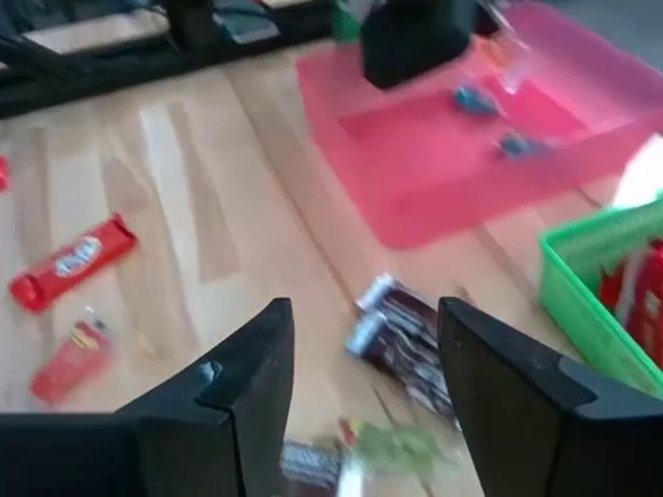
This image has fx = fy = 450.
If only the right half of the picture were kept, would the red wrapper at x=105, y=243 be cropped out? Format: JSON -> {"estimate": "yes"}
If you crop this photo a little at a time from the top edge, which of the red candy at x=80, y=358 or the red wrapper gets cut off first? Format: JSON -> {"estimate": "the red wrapper"}
